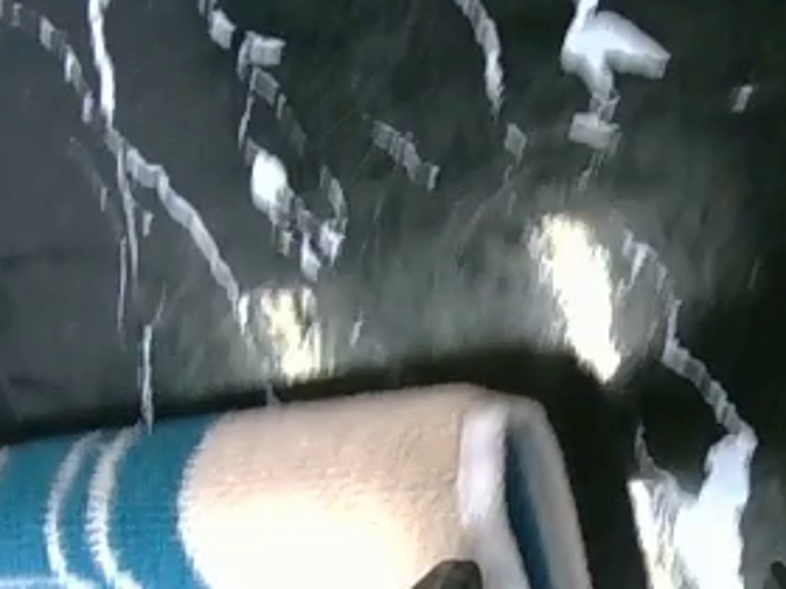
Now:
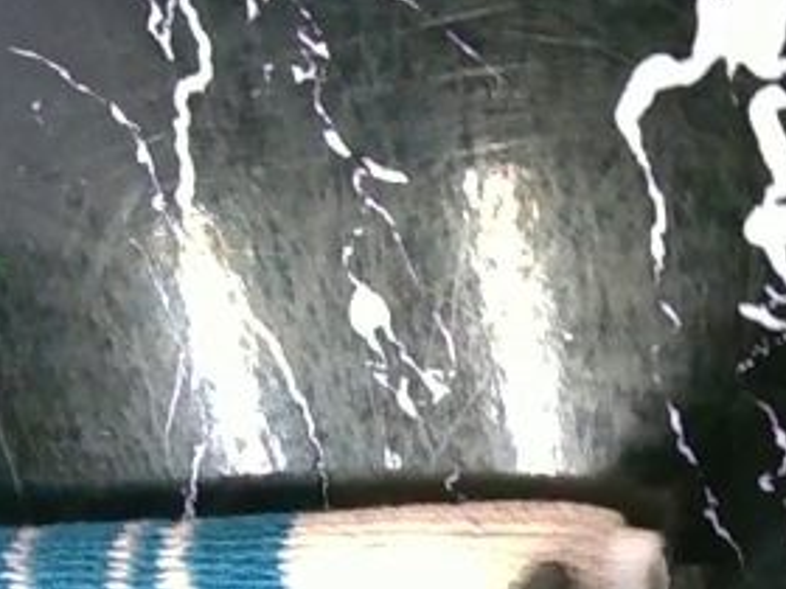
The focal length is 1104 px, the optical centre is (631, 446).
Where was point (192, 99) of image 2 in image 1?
[103, 3]
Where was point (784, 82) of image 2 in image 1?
out of view
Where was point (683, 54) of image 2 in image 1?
out of view
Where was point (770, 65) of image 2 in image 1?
out of view
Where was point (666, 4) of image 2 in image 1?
out of view
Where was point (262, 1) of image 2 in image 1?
out of view
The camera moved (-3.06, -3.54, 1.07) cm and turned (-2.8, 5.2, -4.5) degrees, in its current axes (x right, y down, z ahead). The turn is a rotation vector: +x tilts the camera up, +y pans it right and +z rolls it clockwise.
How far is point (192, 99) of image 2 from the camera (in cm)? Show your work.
In image 1: (103, 3)
Lens distortion: small
Corrected for the turn = (103, 3) rotated by (2.8, -5.2, 4.5) degrees = (2, -132)
Disparity in y = -132 - 99 = -231 px
Pixels from centre = -132 - 446 = -578 px
Depth = (focal length · move down - pixels from centre · move ahead) / disparity = (1104 · (-3.54) - (-578) · 1.07) / (-231) = (-3908.16 - (-618.46)) / (-231) = -3289.7 / (-231) = 14.2 cm
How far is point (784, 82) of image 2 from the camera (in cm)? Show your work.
In image 1: out of view, so can't triangulate
Depth ≈ 12.2 cm
